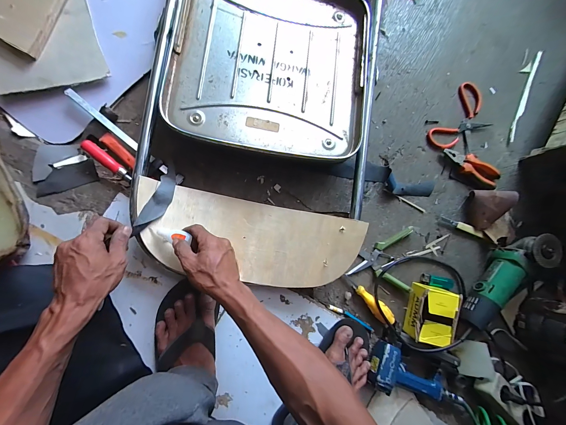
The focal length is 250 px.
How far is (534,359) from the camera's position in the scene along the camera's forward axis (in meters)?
0.590

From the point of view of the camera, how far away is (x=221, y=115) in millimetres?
462

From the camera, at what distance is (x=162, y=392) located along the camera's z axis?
322 mm

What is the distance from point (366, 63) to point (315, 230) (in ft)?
1.163

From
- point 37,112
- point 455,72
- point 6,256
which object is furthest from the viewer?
point 455,72

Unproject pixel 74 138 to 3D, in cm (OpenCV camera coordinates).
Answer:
(-40.6, -14.3, 48.3)

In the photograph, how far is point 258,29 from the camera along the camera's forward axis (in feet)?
1.616

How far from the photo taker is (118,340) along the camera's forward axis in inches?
18.33

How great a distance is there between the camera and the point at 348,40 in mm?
526

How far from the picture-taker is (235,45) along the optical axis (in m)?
0.480

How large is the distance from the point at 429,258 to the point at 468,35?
555 millimetres

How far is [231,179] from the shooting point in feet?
1.730

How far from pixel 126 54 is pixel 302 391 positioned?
654 mm

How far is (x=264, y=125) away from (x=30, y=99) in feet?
1.436

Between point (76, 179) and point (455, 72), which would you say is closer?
point (76, 179)

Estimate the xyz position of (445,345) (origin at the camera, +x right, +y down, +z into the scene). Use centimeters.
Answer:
(34.8, 28.6, 53.2)

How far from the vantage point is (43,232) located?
46.1cm

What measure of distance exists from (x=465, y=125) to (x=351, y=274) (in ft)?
1.460

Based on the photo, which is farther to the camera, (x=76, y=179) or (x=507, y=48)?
(x=507, y=48)

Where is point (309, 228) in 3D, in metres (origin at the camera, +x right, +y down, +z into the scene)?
(0.054, 0.033, 0.496)

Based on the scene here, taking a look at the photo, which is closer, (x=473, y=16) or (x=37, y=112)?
(x=37, y=112)

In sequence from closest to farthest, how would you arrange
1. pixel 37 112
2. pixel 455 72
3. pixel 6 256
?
pixel 6 256 → pixel 37 112 → pixel 455 72

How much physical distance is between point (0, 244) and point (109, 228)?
0.748 ft
